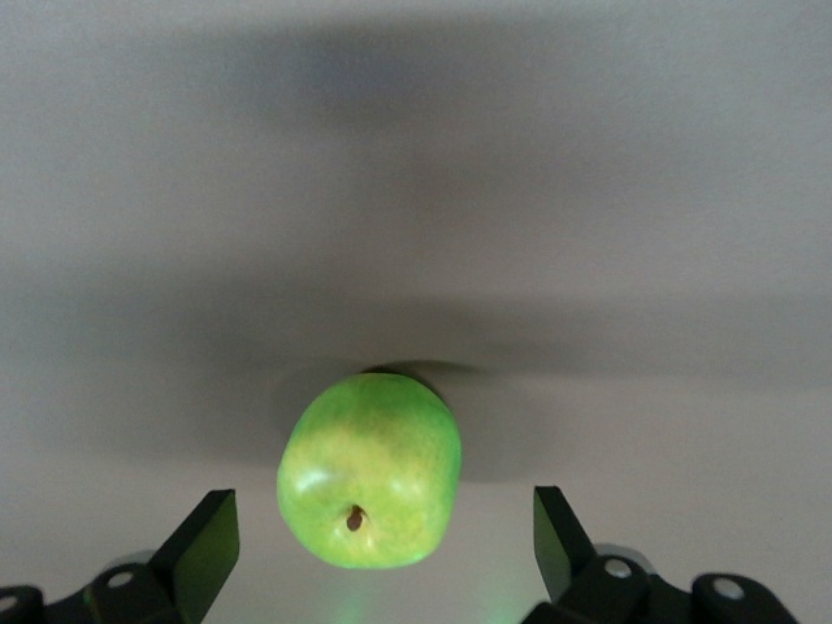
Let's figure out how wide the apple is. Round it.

8 cm

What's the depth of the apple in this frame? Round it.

19 cm

